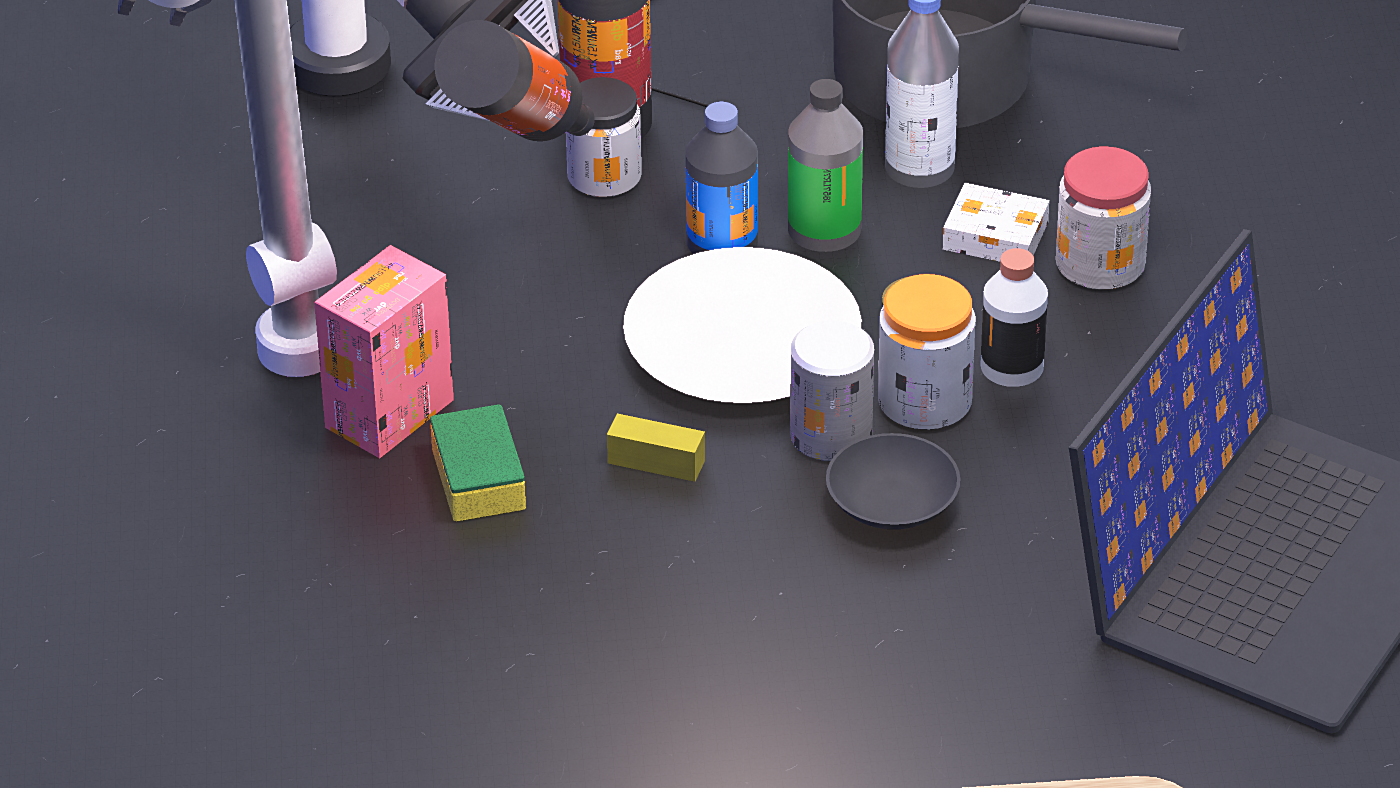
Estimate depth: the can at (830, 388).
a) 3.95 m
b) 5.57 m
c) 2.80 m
a)

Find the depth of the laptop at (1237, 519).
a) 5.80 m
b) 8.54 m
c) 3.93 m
c)

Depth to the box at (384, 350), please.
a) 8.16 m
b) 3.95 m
b)

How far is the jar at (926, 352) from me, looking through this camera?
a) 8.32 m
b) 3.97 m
b)

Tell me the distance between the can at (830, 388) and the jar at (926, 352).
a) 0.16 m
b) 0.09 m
b)

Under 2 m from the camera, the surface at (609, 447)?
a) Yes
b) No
b)

